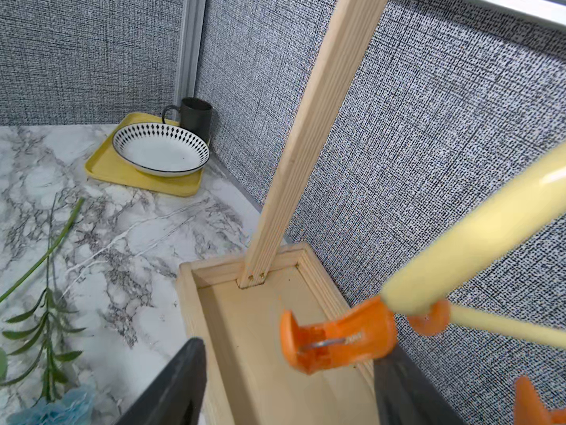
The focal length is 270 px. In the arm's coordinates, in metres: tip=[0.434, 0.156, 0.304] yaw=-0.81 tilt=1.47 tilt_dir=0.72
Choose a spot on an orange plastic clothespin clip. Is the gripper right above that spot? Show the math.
Orange plastic clothespin clip: at (365, 335)
Where the gripper would land: (291, 355)
Gap right in the picture ~ 0.016 m
Gap up in the picture ~ -0.004 m
Picture right, in the arm's axes = (cos(yaw), sin(yaw)) = (cos(-0.81), sin(-0.81)) = (0.689, -0.724)
Picture up, in the arm's axes = (-sin(yaw), cos(yaw)) = (0.724, 0.689)
Move = gap right * picture right + gap up * picture up = 0.016 * (0.689, -0.724) + (-0.004) * (0.724, 0.689) = (0.008, -0.014) m
New position = tip + move = (0.434, 0.156) + (0.008, -0.014) = (0.442, 0.142) m
Length of the move = sqrt(0.008**2 + (-0.014)**2) = 0.016 m
Lined up (within 0.02 m)? 0.016 < 0.02, so yes
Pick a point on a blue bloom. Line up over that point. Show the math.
Blue bloom: at (51, 424)
Where the gripper would land: (291, 355)
Gap right in the picture ~ -0.135 m
Gap up in the picture ~ 0.045 m (measured parallel to the ground, though from here the point appears below the landing spot)
Picture right, in the arm's axes = (cos(yaw), sin(yaw)) = (cos(-0.81), sin(-0.81)) = (0.689, -0.724)
Picture up, in the arm's axes = (-sin(yaw), cos(yaw)) = (0.724, 0.689)
Move = gap right * picture right + gap up * picture up = -0.135 * (0.689, -0.724) + 0.045 * (0.724, 0.689) = (-0.060, 0.129) m
New position = tip + move = (0.434, 0.156) + (-0.060, 0.129) = (0.374, 0.285) m
Length of the move = sqrt((-0.060)**2 + 0.129**2) = 0.142 m
Lined up to begin with (within 0.02 m)? 0.142 >= 0.02, so no
